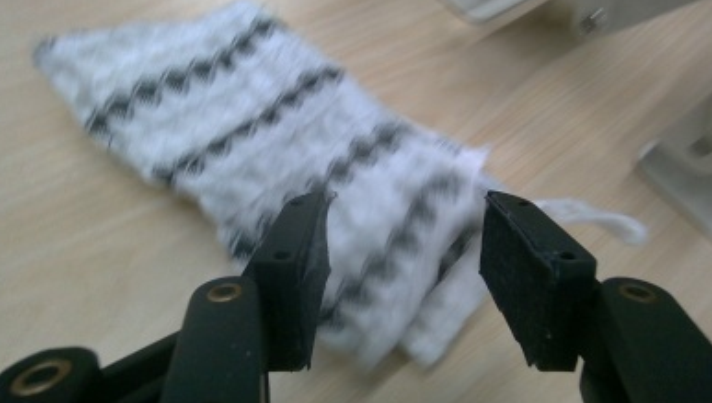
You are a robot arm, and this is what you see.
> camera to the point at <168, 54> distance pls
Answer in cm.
16.4
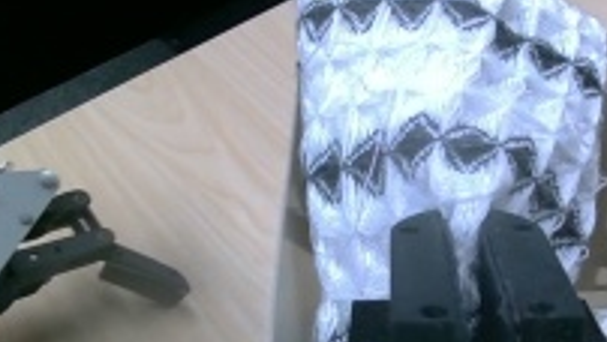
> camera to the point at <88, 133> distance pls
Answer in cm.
46.0
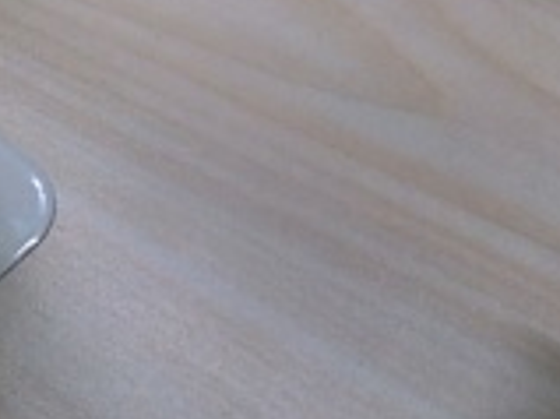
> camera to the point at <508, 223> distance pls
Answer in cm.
12.1
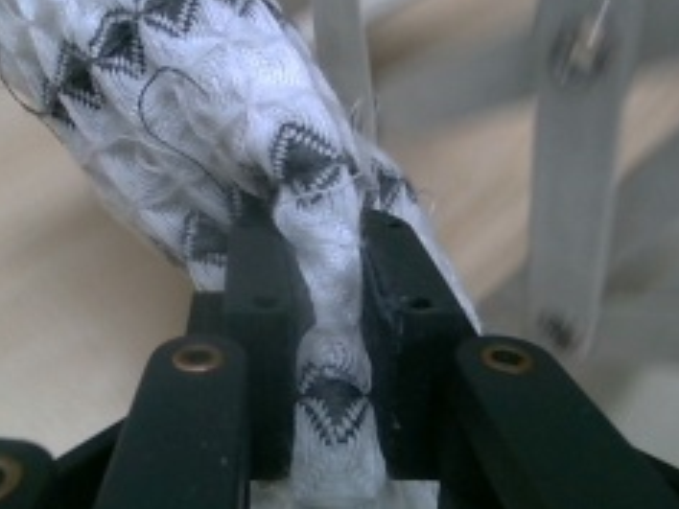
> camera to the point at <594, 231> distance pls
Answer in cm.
11.4
